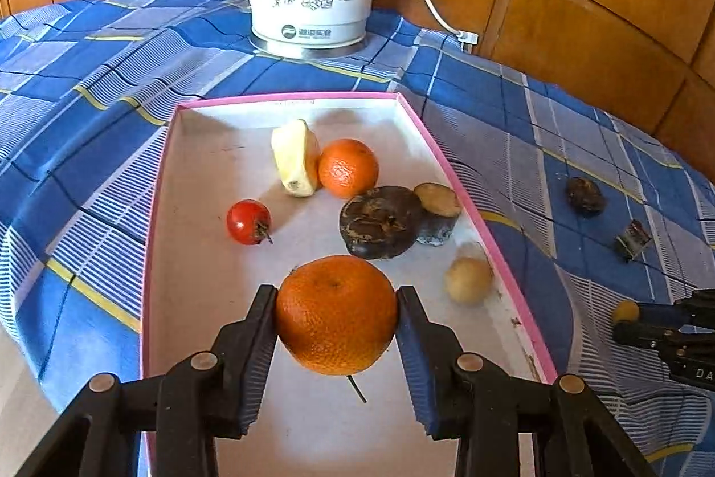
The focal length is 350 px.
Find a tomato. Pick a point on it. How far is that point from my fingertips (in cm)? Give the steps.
Where the fingertips would meet: pixel (334, 294), depth ≈ 13.1 cm
Tomato: pixel (248, 221), depth ≈ 19.0 cm
Forward = object depth - fingertip depth = 19.0 - 13.1 = 5.9 cm
Right of the fingertips ≈ -4.7 cm
Down from the fingertips ≈ -2.4 cm
Distance = √(forward² + right² + down²) = √(5.9² + (-4.7)² + (-2.4)²) = 7.9 cm
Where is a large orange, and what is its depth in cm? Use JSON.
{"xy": [336, 314], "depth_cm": 10.0}
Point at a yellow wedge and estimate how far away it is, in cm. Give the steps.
Location: (295, 157)
Edges: (288, 123), (309, 196)
Span in the image = √((309 - 288)² + (196 - 123)²) = 76 px
True span ≈ 5.1 cm
Distance = focal length × true span / span in the image = 350 × 5.1 / 76 = 23.5 cm
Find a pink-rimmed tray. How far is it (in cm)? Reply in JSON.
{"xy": [284, 97], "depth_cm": 26.9}
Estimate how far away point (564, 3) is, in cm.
38.9
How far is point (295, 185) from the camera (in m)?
0.218
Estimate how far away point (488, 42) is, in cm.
48.8
